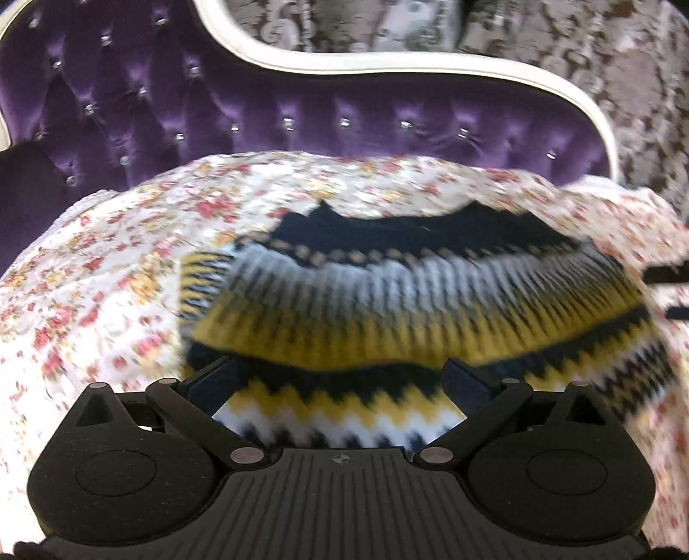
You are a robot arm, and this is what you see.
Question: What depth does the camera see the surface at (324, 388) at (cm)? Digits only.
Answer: 17.1

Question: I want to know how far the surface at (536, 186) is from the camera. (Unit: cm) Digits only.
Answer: 41.7

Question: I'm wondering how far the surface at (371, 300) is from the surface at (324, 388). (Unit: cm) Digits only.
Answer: 6.9

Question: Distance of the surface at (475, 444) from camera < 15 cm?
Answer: yes

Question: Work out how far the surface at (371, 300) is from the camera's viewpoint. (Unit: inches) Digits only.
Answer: 8.3

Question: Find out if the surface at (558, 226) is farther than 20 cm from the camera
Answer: yes

